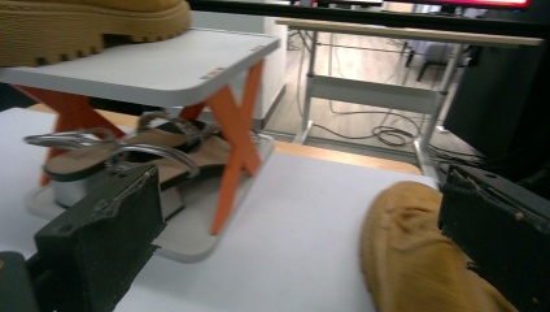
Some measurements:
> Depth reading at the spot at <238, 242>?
Approx. 0.300 metres.
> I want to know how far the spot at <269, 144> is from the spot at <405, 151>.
Approx. 1.554 metres.
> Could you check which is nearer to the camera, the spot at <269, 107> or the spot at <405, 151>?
The spot at <405, 151>.
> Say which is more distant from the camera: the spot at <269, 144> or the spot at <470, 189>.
The spot at <269, 144>.
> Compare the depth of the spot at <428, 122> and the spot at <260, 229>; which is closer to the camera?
The spot at <260, 229>.
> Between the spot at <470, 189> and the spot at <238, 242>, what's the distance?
Approx. 0.255 metres.
